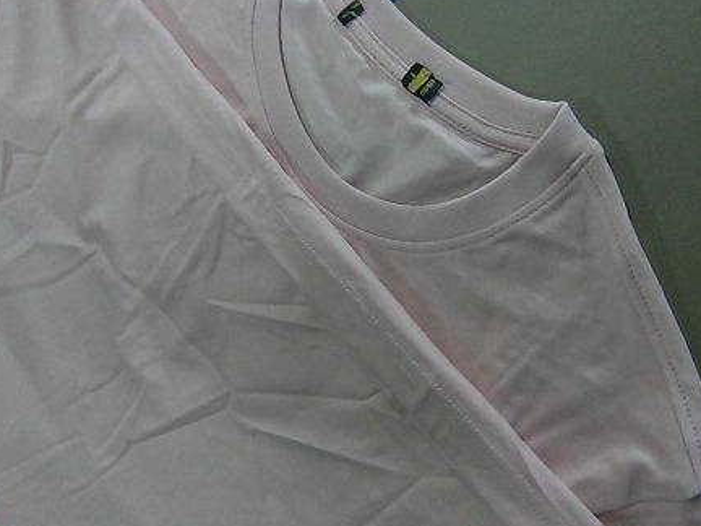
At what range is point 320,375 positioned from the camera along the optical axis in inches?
13.74

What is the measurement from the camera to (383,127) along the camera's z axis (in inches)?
13.05

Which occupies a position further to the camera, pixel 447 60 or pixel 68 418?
pixel 68 418

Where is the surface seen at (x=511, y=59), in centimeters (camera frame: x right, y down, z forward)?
(6.7, -8.4, 30.4)

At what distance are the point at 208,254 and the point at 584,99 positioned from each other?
196mm

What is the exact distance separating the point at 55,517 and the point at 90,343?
10.1cm

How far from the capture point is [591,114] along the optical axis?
289 millimetres

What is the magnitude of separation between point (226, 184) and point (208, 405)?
0.361 ft

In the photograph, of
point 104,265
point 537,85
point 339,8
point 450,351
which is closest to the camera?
point 537,85

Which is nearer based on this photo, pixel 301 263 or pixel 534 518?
pixel 534 518

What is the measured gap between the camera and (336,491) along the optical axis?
34.6 centimetres

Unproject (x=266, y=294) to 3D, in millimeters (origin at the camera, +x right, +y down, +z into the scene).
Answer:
(-40, 15, 363)

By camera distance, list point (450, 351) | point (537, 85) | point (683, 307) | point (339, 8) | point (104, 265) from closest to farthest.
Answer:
point (683, 307), point (537, 85), point (450, 351), point (339, 8), point (104, 265)

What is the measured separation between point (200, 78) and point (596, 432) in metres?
0.251

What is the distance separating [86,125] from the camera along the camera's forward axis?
1.376 ft

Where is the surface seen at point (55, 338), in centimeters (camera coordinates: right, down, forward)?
(-16.5, 4.2, 43.2)

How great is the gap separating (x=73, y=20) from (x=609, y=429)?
0.351 m

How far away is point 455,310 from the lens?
0.318 meters

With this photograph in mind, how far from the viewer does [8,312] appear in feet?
1.477

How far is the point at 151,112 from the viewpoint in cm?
39.6

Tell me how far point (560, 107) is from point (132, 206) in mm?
231

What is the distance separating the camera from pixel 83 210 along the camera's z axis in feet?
1.382

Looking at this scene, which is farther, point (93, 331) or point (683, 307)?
point (93, 331)
